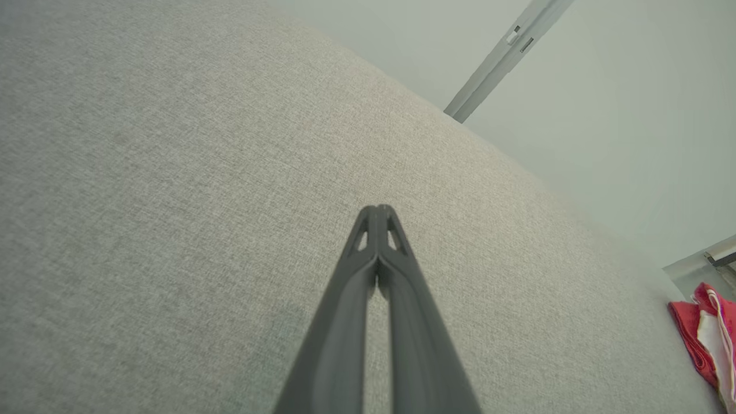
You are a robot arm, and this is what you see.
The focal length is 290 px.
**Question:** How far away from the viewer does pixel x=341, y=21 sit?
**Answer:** 645 millimetres.

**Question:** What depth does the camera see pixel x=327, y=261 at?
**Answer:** 171 millimetres.

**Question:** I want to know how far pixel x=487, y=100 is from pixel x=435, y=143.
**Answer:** 506 millimetres.

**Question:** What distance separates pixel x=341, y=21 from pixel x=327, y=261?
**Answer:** 669 millimetres.

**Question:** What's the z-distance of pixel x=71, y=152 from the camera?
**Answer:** 137 millimetres.

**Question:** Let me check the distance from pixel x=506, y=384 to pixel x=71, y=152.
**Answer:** 285 millimetres.

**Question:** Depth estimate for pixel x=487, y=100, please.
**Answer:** 720 millimetres.

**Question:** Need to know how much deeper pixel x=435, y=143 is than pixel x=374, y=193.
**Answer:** 100 millimetres.

